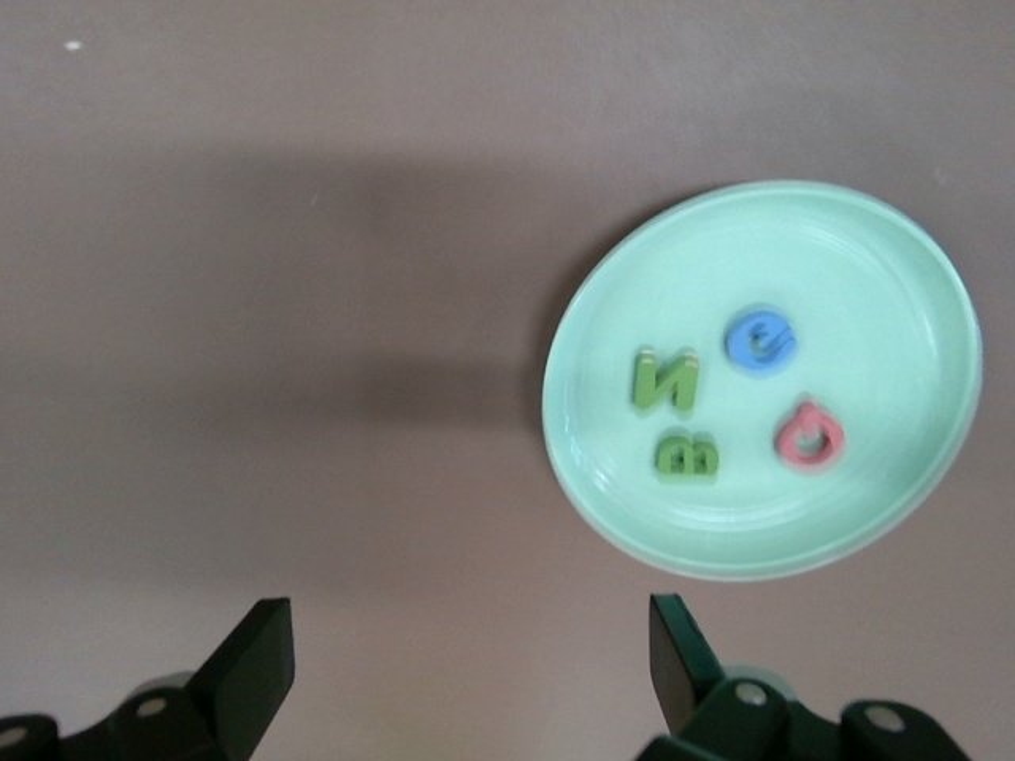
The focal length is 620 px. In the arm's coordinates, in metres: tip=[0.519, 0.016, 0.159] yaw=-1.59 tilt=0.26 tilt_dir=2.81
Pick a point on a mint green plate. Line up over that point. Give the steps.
Mint green plate: at (873, 300)
Going straight down, the gripper lands at: (513, 381)
Offset right in the picture ≈ 0.171 m
Offset up in the picture ≈ 0.045 m
Picture right, in the arm's axes = (cos(yaw), sin(yaw)) = (cos(-1.59), sin(-1.59)) = (-0.019, -1.000)
Picture up, in the arm's axes = (-sin(yaw), cos(yaw)) = (1.000, -0.019)
Move = offset right × picture right + offset up × picture up = 0.171 × (-0.019, -1.000) + 0.045 × (1.000, -0.019) = (0.042, -0.172) m
Goal = tip + move = (0.519, 0.016) + (0.042, -0.172) = (0.561, -0.156) m
Distance to move = √(0.042² + (-0.172)²) = 0.177 m
Already lined up (within 0.02 m)? 0.177 ≥ 0.02, so no
